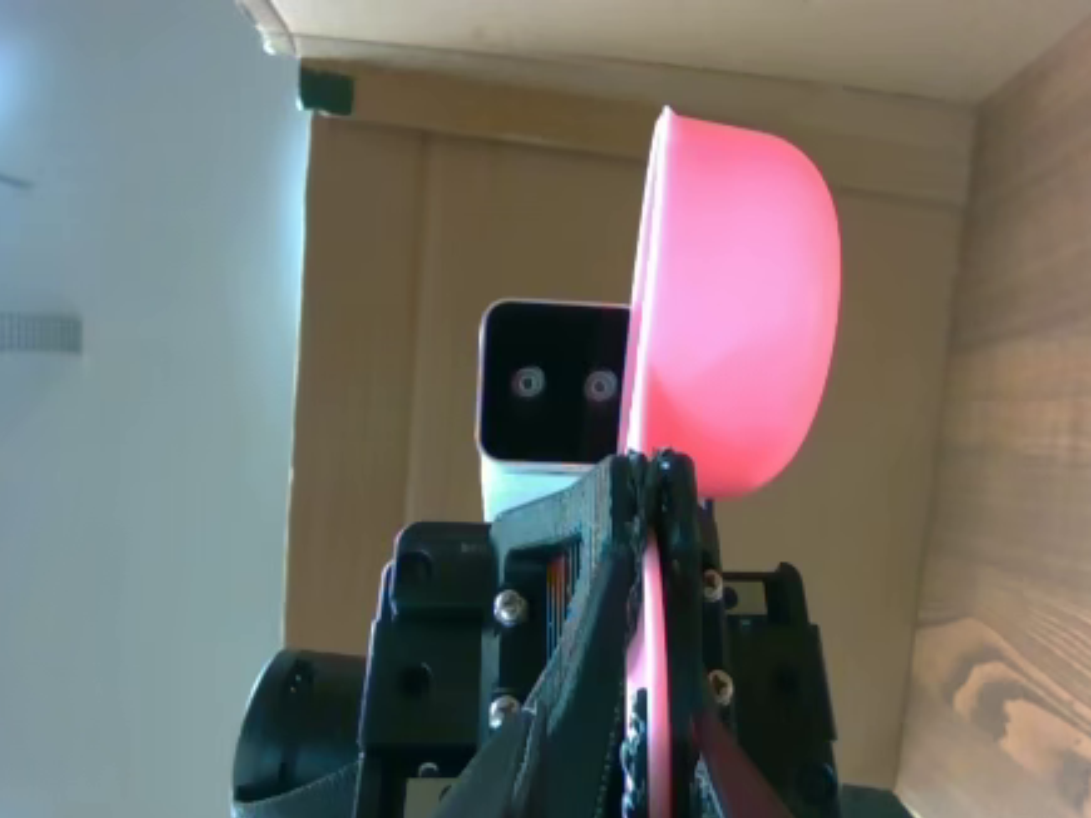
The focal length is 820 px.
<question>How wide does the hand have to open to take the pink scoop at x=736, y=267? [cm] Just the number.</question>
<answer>3.4</answer>
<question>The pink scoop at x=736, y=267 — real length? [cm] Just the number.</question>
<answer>6.5</answer>
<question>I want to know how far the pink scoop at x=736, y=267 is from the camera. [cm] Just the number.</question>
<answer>13.4</answer>
